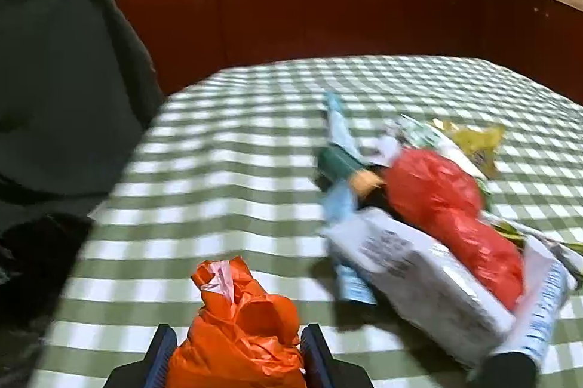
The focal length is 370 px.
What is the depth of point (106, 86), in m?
1.14
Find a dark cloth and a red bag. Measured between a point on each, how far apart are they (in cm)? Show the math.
Dark cloth: pixel (15, 113), depth ≈ 106.7 cm
Red bag: pixel (234, 379), depth ≈ 9.2 cm
Offset in the image plane ≈ 93.3 cm
Depth offset = 106.7 − 9.2 = 97.5 cm
Total distance = √(offset in the image plane² + depth offset²) = √(93.3² + 97.5²) = 134.9 cm
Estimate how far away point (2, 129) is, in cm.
107.7
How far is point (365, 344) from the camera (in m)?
0.15
